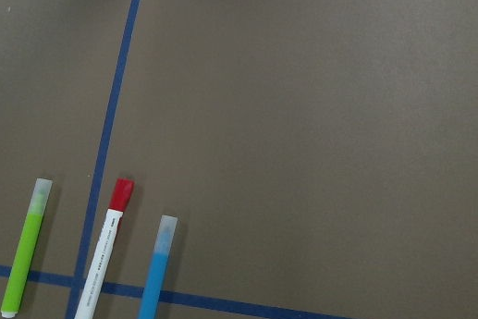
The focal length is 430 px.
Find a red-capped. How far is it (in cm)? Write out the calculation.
Pixel: (124, 187)
Opposite edges: (117, 210), (126, 179)
Apparent size = √((126 - 117)² + (210 - 179)²) = 32 px
Physical size ≈ 3.1 cm
Distance from the camera = focal length · physical size / apparent size = 430 · 3.1 / 32 = 41.7 cm
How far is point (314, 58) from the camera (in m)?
0.439
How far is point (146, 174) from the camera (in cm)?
43.2
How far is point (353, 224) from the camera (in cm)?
38.9
